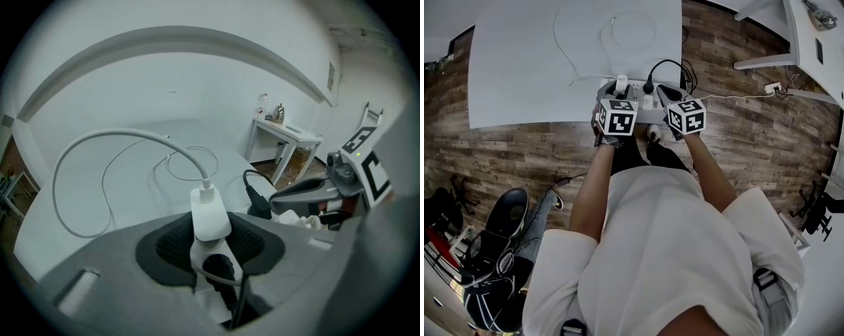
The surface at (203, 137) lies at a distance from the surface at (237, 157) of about 218mm.
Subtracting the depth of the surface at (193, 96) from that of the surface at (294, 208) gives -653mm.
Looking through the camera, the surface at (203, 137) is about 468mm away.
